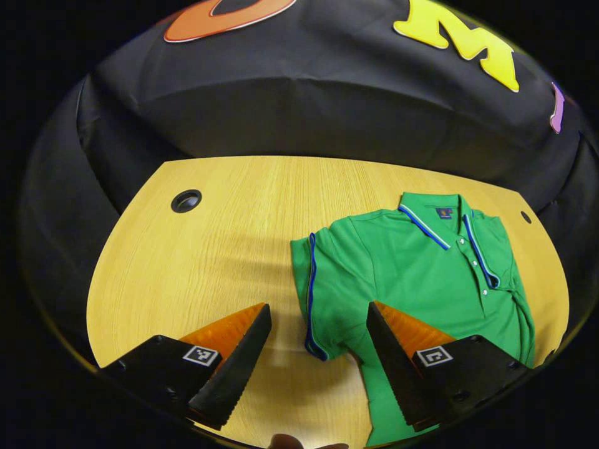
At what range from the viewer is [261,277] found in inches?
7.77

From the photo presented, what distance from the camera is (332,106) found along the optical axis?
27.0 centimetres

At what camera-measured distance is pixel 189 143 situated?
32.3 centimetres

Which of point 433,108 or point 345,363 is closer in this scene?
point 345,363

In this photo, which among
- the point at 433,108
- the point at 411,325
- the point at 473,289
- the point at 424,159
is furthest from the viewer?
the point at 424,159

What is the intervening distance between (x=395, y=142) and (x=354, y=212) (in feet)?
0.65

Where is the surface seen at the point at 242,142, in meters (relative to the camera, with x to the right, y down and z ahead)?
(-0.110, -0.171, 0.332)

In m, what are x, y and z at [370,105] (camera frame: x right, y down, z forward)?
(0.111, -0.226, 0.261)

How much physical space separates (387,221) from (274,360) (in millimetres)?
232

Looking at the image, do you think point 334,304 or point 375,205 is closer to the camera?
point 334,304

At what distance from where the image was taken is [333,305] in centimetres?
17.3

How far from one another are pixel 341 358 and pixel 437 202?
12.12 inches

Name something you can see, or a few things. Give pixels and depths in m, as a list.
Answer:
- table (219, 249): 0.219 m

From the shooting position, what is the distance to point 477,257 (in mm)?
206

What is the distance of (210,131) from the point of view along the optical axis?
30.6 cm

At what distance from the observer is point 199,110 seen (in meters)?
0.27

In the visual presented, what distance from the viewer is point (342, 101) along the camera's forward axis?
0.26m

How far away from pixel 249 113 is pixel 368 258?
0.31 m
